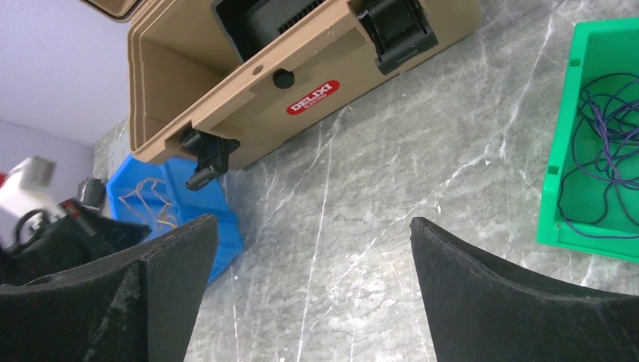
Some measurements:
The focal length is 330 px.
Of the surface at (233, 267) and the surface at (61, 240), which one is farther from the camera?
The surface at (233, 267).

How far off is the surface at (387, 347) from whoever took this picture (centimeters)? Roughly is fine. Spell it out.
Thirty-seven centimetres.

how much deeper in the frame is the surface at (323, 211) than the surface at (258, 63)
Answer in centimeters. Roughly is fine. Spell it out.
Thirteen centimetres.

Can you tell how far the surface at (40, 141) is from the camera (centimeters)? Roughly is fine. Spell it out.
Eighty-five centimetres.

depth from camera for the surface at (137, 131)
Answer in centimeters. Roughly is fine. Spell it out.
Forty-three centimetres.

